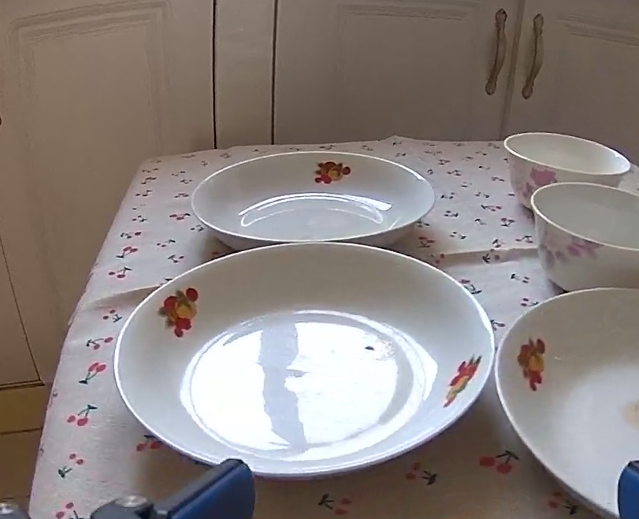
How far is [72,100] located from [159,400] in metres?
0.687

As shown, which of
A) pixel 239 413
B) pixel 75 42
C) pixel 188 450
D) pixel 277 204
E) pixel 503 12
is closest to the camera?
pixel 188 450

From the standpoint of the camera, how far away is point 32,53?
75.2cm

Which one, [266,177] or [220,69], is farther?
[220,69]

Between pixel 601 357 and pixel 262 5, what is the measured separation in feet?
2.296

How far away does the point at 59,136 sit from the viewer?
0.818m

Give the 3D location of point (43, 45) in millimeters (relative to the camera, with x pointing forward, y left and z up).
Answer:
(751, 412, 315)

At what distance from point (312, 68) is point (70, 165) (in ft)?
1.285

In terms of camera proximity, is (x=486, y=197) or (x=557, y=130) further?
(x=557, y=130)

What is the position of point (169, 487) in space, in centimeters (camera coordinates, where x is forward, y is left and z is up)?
(23.2, 6.8, -9.4)

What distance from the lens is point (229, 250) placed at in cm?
42.5

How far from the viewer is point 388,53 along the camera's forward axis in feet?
2.807

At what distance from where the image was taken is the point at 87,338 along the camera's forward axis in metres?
0.336

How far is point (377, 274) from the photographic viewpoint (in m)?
0.339

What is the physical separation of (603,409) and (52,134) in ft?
2.710

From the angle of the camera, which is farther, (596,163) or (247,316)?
(596,163)

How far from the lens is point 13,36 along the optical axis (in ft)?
2.407

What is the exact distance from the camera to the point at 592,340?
0.289m

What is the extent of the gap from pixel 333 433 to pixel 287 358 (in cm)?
6.2

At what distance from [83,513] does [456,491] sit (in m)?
0.158

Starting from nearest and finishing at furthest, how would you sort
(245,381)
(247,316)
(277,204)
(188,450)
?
(188,450), (245,381), (247,316), (277,204)

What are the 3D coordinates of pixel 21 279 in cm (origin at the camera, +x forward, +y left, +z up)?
(90.1, 50.6, -1.9)

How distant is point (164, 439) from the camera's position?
0.213 meters
